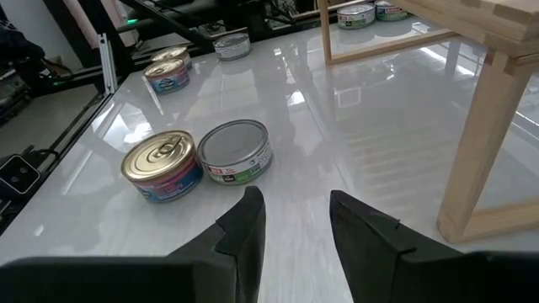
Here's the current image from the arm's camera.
> Determine whether the salmon can at 165,74 is wider than 4 in.
Nope
> Determine whether the silver can at 232,45 is wider than 4.9 in.
Nope
> Let me check the distance from the salmon can at 165,74 to the silver can at 232,45.
6.8 in
